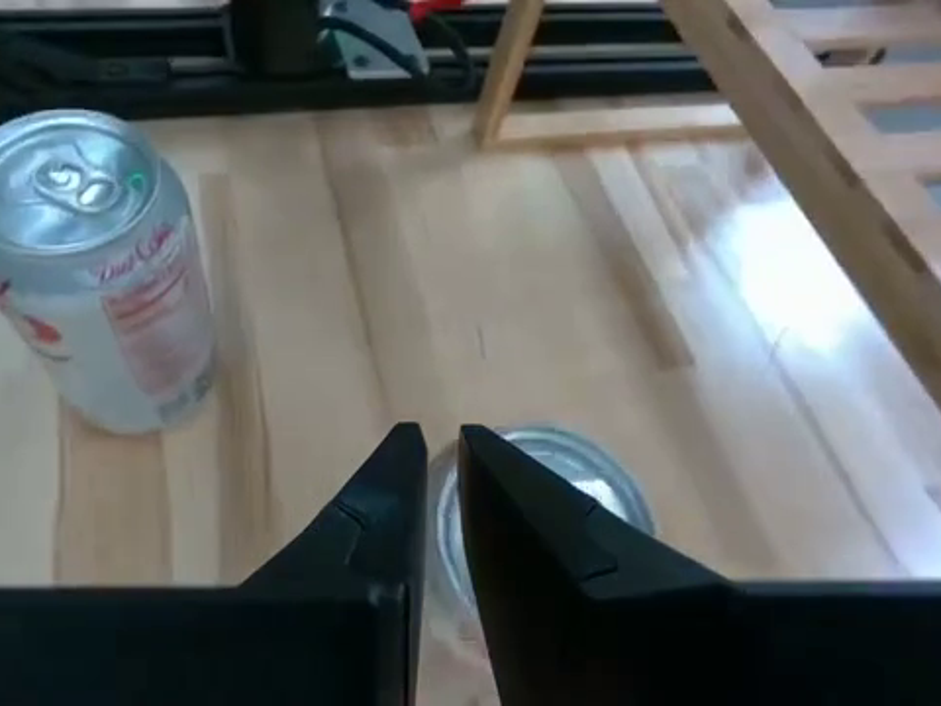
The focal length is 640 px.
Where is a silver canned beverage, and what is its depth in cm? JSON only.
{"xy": [81, 252], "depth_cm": 17.1}
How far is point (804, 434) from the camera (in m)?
0.31
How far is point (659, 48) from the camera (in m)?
0.43
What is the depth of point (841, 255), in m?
0.17
